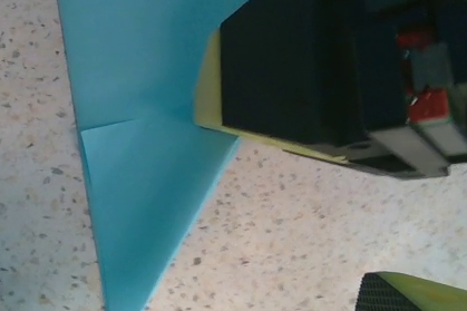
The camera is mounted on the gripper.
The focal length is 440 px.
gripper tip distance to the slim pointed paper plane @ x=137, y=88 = 135mm.
